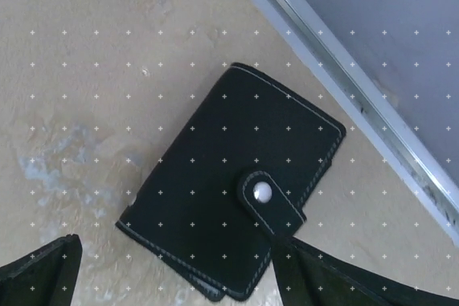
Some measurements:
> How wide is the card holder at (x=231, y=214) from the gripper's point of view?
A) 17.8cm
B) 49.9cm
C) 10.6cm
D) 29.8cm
C
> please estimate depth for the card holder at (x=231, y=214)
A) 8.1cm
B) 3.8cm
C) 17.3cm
C
